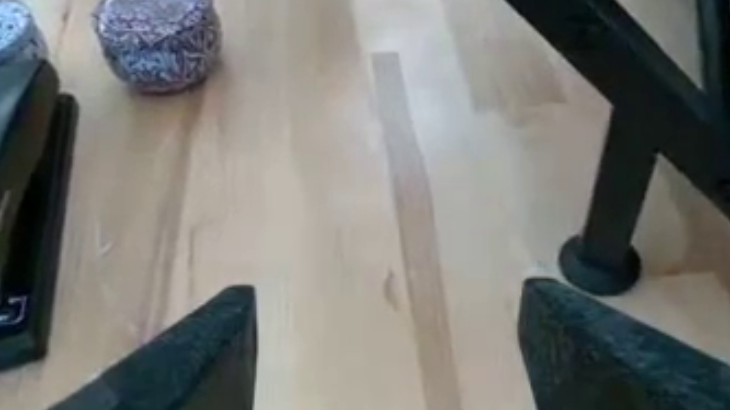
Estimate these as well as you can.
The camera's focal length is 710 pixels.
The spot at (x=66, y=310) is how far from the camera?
approx. 278 mm
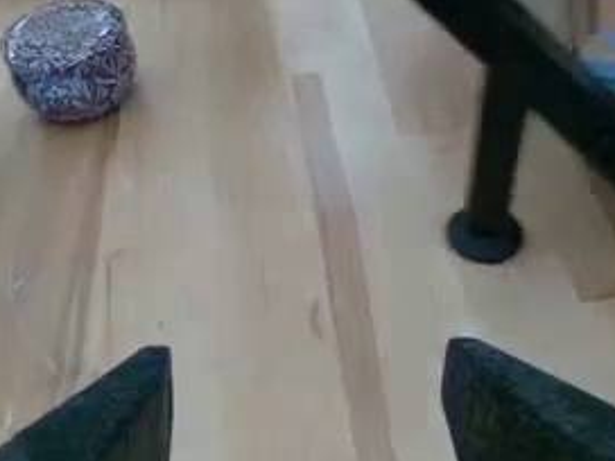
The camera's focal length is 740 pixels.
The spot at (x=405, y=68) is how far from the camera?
approx. 369 mm
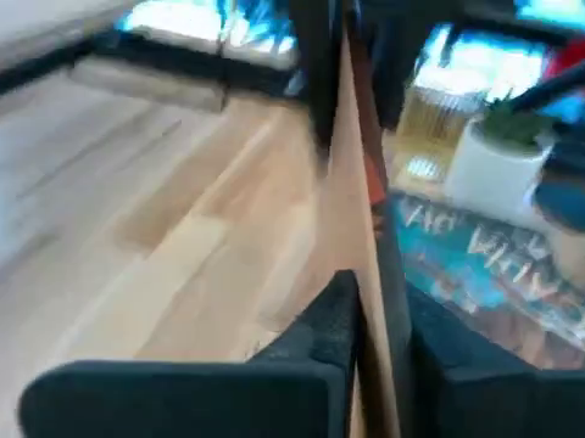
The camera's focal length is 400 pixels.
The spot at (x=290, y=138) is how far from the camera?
approx. 410 mm
